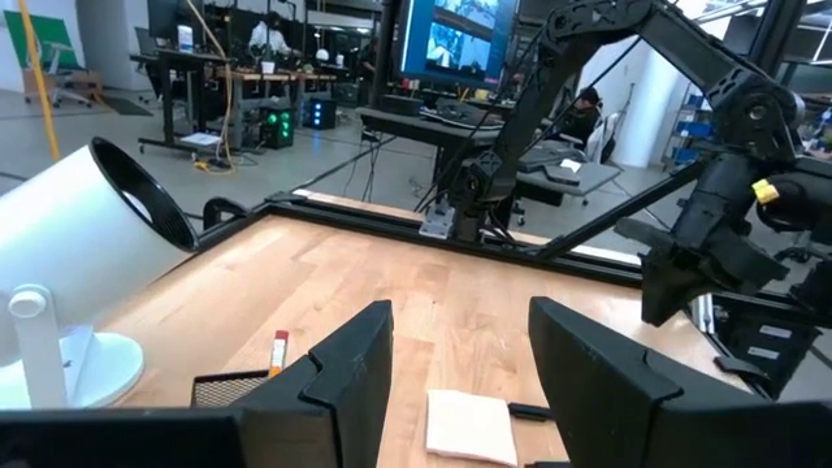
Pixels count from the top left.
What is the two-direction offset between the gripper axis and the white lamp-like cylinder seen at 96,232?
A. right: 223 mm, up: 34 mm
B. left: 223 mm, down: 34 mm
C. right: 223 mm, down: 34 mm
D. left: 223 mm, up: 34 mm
B
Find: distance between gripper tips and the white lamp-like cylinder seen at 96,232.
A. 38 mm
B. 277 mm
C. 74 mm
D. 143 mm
B
